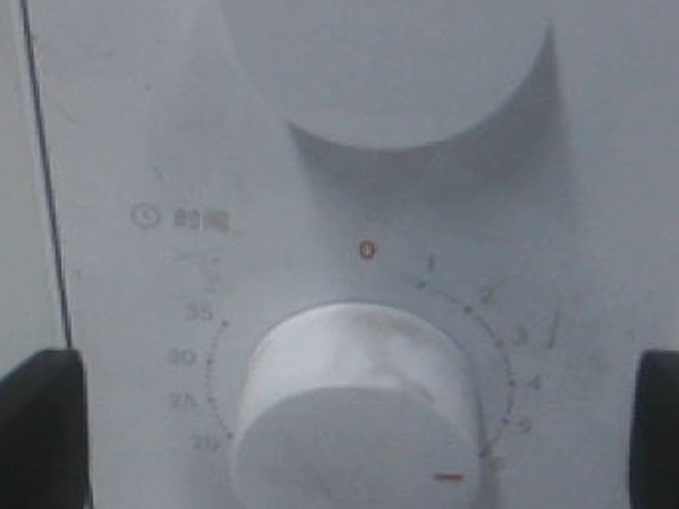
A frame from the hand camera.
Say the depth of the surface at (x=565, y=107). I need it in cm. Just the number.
12.9
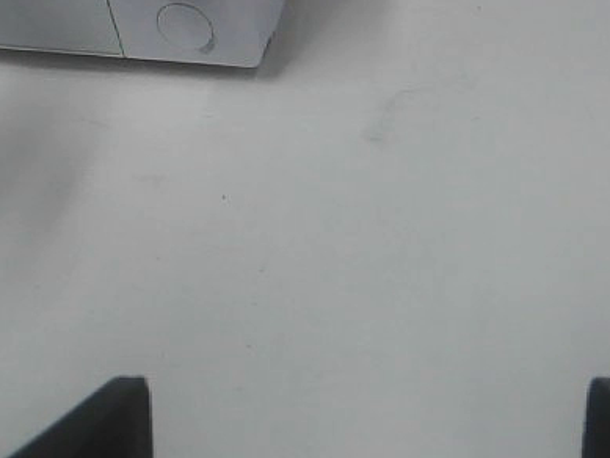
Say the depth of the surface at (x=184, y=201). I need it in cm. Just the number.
47.1
